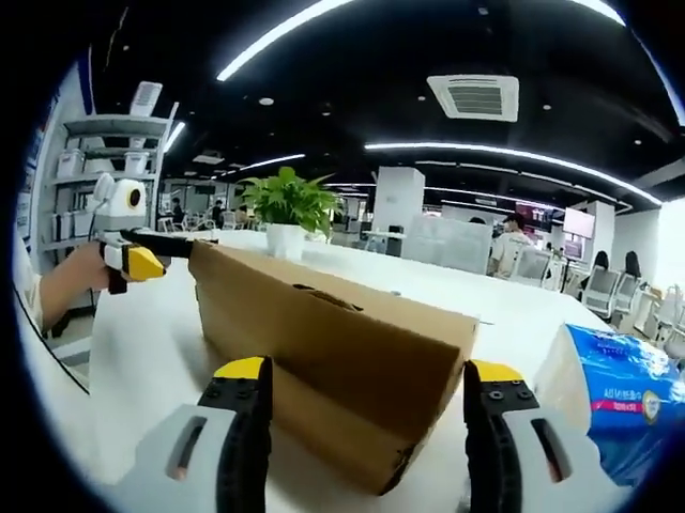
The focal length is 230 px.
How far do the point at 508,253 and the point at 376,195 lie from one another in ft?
13.169

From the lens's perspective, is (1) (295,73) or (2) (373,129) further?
(2) (373,129)

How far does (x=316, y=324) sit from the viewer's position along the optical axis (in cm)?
10.0

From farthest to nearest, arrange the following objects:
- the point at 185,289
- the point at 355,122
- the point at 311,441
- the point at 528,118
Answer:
the point at 355,122 > the point at 528,118 > the point at 185,289 > the point at 311,441

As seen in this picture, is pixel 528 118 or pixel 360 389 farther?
pixel 528 118

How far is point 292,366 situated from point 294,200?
684 millimetres

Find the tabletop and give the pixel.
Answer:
(139, 353)

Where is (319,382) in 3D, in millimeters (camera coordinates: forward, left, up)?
(100, 21, -61)

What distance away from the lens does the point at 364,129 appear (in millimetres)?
3441

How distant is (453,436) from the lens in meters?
0.141

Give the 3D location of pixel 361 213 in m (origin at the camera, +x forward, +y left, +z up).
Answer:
(5.761, -0.018, 1.216)

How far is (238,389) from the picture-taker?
0.239ft

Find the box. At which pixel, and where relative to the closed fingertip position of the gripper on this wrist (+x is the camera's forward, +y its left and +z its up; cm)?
[321, 340], offset (-3.0, 2.9, 1.8)

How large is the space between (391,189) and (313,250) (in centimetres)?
491.9

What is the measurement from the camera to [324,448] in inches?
4.23

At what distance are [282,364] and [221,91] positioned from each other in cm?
362.5

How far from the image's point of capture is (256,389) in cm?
7.6

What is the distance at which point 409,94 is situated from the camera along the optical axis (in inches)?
87.60

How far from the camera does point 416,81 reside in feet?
6.320
